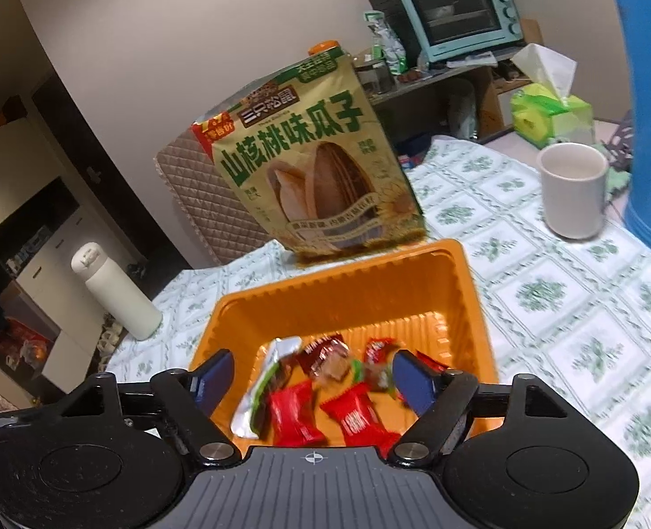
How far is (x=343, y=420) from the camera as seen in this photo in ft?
0.793

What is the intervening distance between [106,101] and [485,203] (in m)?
1.320

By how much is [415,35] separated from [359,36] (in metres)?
0.288

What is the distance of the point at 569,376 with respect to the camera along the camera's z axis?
0.676ft

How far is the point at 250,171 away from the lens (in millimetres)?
365

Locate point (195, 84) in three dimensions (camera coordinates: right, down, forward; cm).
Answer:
(-47.3, -67.0, 103.3)

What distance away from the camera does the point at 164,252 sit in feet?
9.431

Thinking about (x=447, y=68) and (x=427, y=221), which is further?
(x=447, y=68)

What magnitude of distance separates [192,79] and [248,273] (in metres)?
0.934

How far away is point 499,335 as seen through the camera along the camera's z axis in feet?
0.879

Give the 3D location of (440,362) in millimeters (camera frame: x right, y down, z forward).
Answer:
(102, 86, 274)

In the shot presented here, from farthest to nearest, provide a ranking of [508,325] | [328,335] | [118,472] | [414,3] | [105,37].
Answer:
[105,37] → [414,3] → [328,335] → [508,325] → [118,472]

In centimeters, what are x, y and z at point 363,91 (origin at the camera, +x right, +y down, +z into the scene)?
(3.7, -16.5, 28.7)

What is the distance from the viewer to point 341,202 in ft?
1.241

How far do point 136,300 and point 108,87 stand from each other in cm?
101.5

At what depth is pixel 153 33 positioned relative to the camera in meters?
0.887

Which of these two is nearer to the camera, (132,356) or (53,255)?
(132,356)

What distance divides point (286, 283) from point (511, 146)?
464 millimetres

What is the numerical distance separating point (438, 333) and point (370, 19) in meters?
1.139

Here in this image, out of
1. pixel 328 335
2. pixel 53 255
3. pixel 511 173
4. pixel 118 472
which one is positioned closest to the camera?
pixel 118 472

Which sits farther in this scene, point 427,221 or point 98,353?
point 98,353

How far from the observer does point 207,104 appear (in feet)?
3.544

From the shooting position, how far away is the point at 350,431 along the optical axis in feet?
0.767
